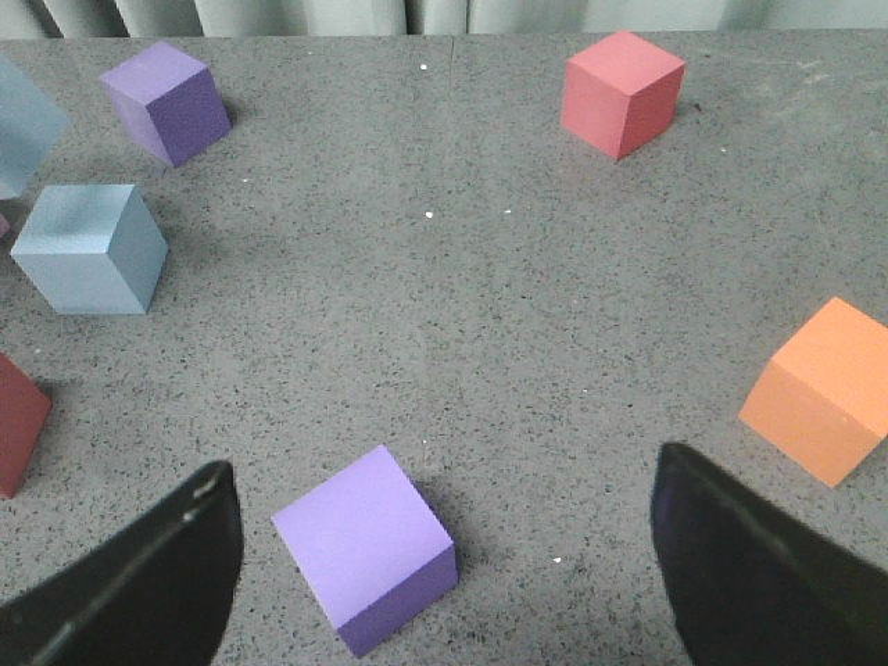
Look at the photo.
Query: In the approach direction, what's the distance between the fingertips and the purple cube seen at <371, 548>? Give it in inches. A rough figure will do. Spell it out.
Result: Six inches
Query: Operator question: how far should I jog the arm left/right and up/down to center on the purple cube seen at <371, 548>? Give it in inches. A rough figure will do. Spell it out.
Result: Left by one inch and down by five inches
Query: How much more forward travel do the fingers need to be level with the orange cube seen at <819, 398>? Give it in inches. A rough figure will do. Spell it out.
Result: Eight inches
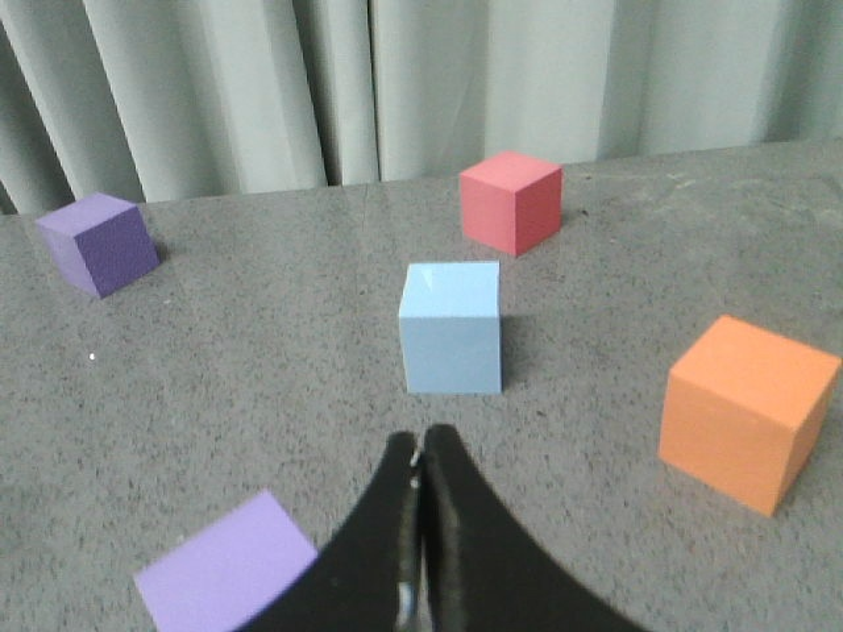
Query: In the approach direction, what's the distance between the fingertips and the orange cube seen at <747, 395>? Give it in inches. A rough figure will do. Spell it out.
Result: Seven inches
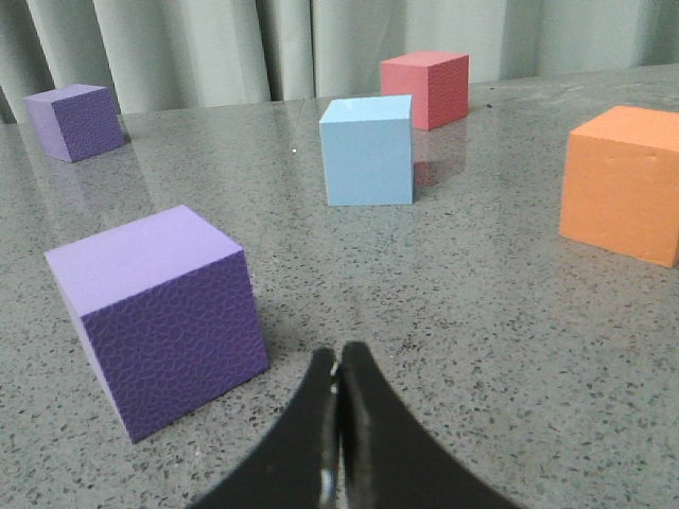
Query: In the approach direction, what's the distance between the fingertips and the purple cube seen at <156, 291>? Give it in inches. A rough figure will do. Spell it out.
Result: Three inches
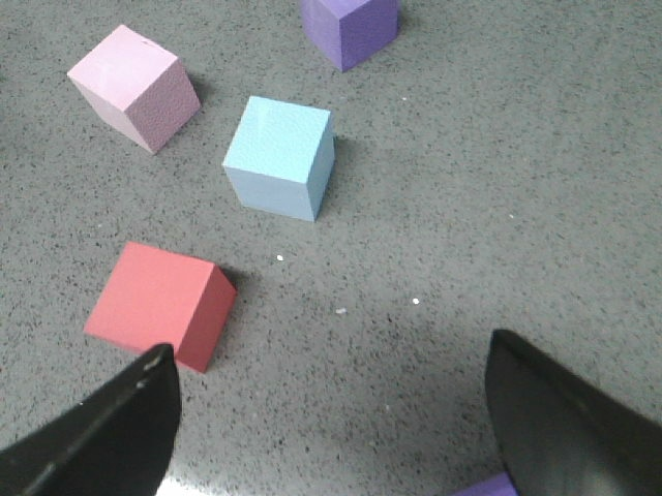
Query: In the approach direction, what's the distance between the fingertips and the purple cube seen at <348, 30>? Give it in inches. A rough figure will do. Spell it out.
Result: Thirteen inches
